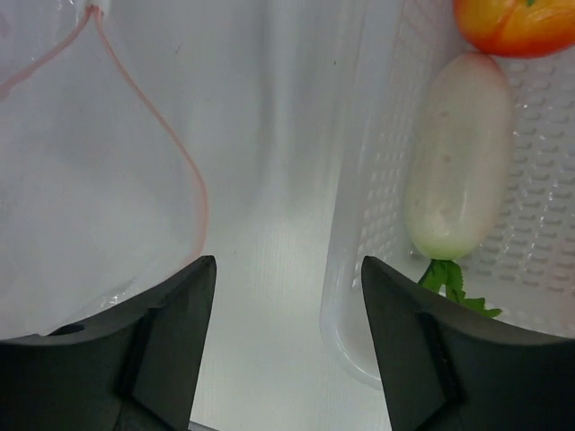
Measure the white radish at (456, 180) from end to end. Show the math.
Physical size: about 12.5 cm
Edges: (442, 260), (480, 54)
Size in pixels = sqrt((480 - 442)^2 + (260 - 54)^2) = 209 px
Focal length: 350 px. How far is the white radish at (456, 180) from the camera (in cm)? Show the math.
Depth = focal length * physical size / size in pixels = 350 * 12.5 / 209 = 20.9 cm
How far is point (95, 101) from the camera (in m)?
0.342
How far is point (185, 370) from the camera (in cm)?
10.8
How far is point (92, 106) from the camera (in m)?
0.344
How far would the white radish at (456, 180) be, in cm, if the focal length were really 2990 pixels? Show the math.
Depth = focal length * physical size / size in pixels = 2990 * 12.5 / 209 = 178.8 cm
